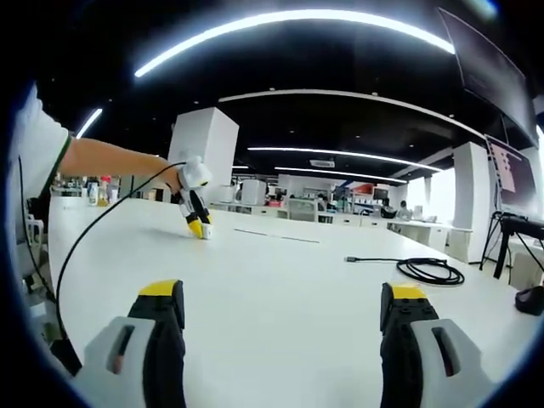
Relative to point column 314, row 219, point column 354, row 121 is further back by 3.5 ft.
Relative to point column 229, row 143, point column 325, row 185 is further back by 6.1 ft.
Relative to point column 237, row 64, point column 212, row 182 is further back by 4.2 ft.
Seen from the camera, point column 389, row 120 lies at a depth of 9.4 ft.
